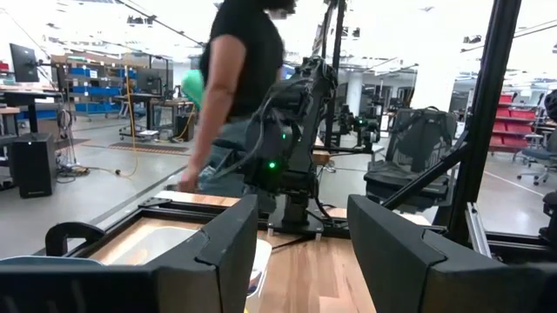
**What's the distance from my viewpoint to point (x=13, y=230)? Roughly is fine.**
209cm

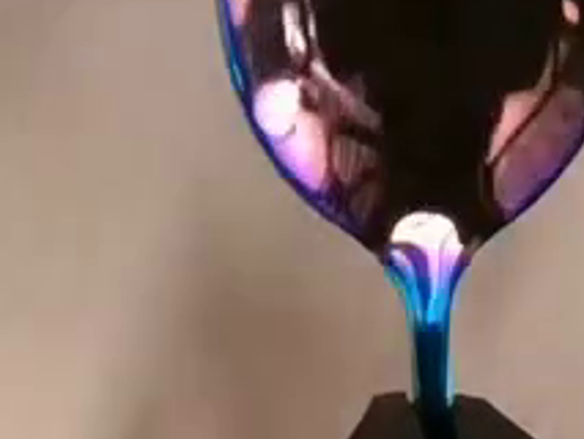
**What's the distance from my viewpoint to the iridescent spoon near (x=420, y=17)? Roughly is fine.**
9cm

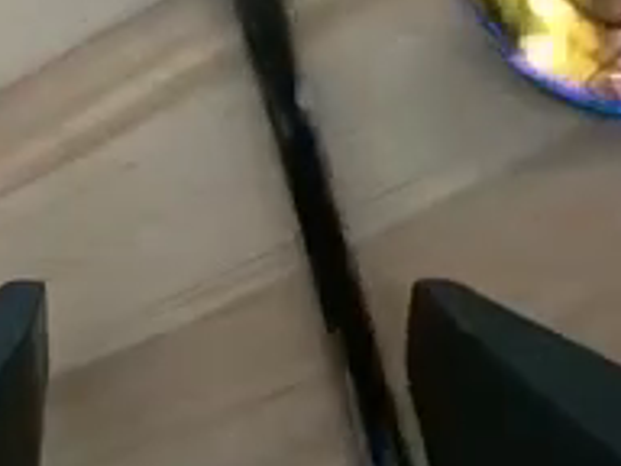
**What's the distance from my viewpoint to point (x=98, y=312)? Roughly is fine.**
11cm

